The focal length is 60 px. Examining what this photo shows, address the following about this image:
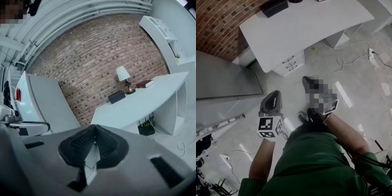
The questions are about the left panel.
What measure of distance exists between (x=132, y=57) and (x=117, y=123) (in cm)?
103.8

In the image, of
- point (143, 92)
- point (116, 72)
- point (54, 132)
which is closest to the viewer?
point (54, 132)

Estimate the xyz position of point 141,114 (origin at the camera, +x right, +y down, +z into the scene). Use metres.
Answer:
(0.269, 0.103, 0.306)

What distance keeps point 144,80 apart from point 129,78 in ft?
1.00

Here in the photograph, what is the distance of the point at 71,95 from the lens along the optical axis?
936 millimetres

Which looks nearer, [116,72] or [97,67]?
[116,72]

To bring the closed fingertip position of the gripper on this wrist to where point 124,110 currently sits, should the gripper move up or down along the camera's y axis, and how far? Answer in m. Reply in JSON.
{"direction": "down", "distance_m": 0.054}

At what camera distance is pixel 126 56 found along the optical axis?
0.78 meters

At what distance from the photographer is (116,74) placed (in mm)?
842

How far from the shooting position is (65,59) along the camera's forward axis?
84.0cm

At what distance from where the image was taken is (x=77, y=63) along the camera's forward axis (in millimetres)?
845

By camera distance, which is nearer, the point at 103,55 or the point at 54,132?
the point at 54,132

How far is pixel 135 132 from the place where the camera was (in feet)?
1.25

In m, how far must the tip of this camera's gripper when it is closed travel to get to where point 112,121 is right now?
0.35

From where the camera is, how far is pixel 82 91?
2.997ft

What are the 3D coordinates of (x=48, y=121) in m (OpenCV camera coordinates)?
(-0.474, 0.233, 0.434)

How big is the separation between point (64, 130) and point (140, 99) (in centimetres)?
86.8

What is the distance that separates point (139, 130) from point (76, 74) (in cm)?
144.4

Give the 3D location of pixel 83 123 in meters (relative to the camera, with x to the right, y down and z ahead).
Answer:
(-0.270, 0.482, 1.007)

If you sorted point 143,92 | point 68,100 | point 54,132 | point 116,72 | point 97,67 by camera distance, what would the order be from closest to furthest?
point 54,132 → point 143,92 → point 116,72 → point 97,67 → point 68,100

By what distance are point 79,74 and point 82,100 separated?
16.99 inches

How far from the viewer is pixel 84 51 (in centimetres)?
80.6

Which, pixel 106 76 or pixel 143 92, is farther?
pixel 106 76

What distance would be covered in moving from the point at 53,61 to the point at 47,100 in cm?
88.0

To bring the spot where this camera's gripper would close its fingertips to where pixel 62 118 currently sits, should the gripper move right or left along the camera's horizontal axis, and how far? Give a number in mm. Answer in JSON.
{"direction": "left", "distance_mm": 426}

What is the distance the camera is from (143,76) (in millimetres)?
813

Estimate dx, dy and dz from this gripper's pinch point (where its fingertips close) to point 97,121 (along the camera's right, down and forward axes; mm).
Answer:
(13, 166, 415)
